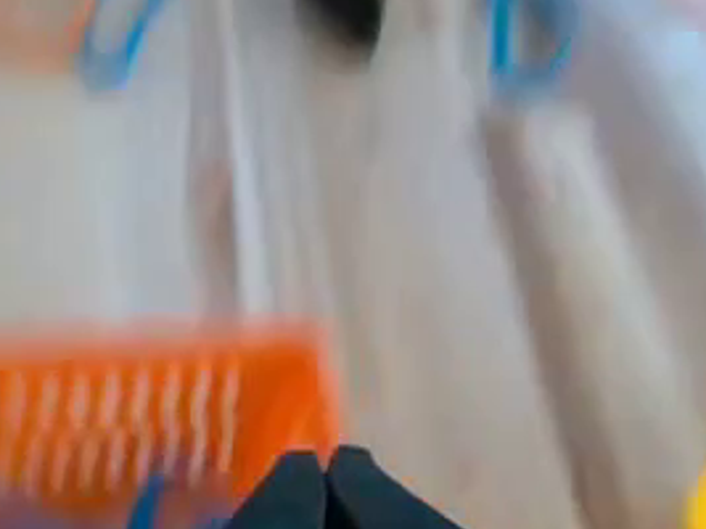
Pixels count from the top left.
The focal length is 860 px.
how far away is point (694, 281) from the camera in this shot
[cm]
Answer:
29.6cm.
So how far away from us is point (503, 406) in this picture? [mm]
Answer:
254mm.
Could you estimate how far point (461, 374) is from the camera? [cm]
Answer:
25.8cm.
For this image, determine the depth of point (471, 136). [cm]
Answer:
31.8cm.
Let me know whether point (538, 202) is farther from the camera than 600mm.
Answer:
No.
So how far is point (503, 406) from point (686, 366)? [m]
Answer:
0.062m.
